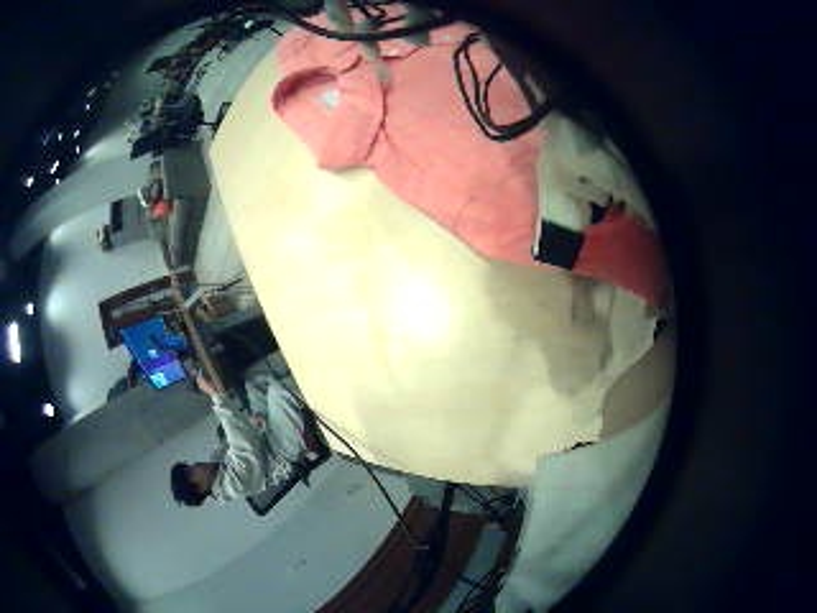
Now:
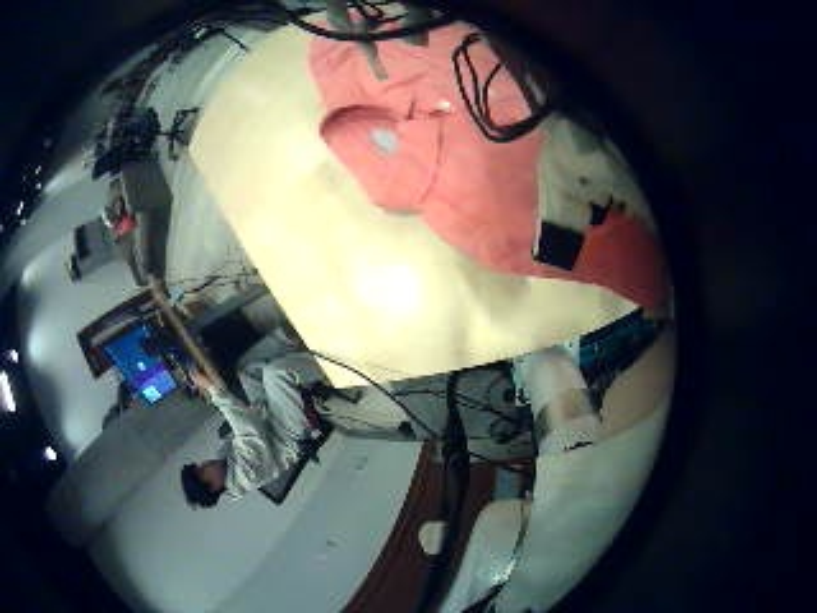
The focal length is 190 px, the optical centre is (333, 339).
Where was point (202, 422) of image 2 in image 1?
[205, 417]
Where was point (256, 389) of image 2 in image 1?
[260, 401]
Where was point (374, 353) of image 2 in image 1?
[373, 440]
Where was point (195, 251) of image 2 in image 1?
[224, 250]
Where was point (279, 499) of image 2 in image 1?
[263, 511]
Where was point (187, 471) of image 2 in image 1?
[178, 469]
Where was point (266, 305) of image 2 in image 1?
hidden
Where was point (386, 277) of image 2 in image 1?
[402, 379]
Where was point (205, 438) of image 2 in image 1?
[204, 431]
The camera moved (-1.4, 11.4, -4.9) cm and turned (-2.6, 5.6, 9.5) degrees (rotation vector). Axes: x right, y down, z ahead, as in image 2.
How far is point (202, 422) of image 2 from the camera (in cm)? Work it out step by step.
In image 1: (205, 417)
Lens distortion: too large to triangulate
Depth by eye ≈ 189.5 cm
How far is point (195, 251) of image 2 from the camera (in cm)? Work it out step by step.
In image 1: (224, 250)
Lens distortion: too large to triangulate
Depth by eye ≈ 185.5 cm
